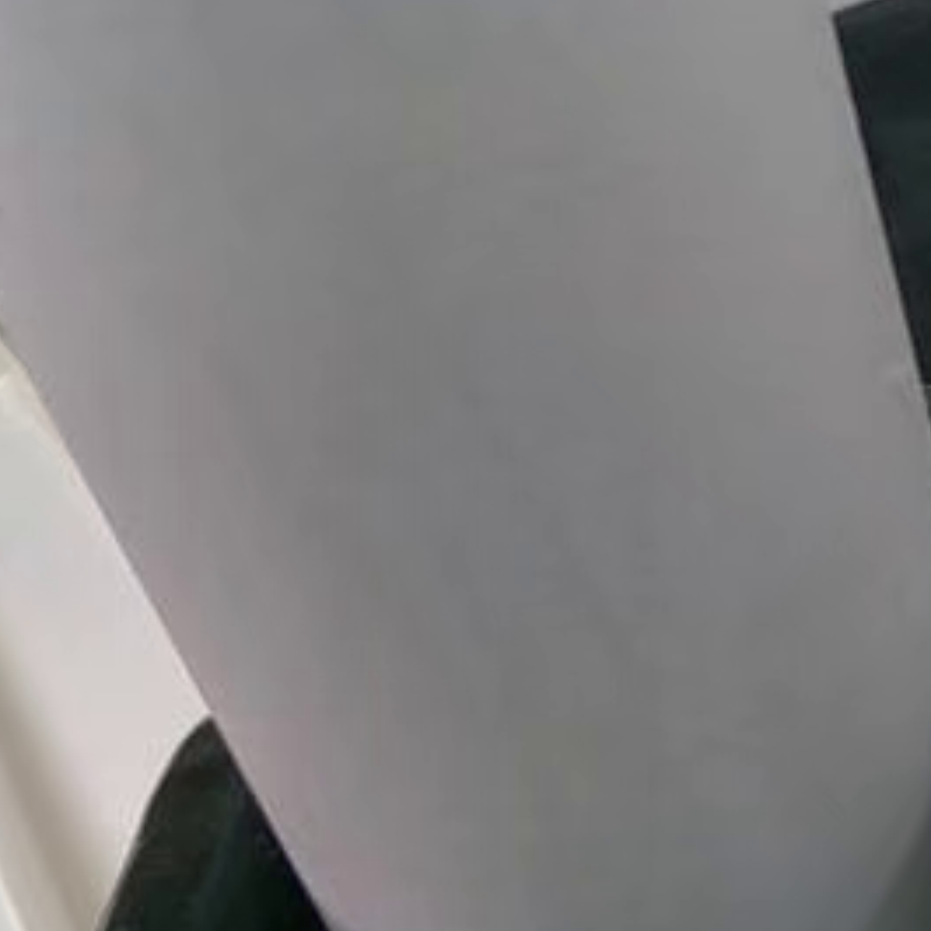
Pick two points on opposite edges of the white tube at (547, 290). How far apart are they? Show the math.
True span ≈ 3.5 cm
Edges: (117, 524), (852, 126)
Span in the image = √((852 - 117)² + (524 - 126)²) = 836 px
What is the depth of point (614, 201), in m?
0.054
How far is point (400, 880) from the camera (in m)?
0.062
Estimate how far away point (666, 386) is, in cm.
5.5
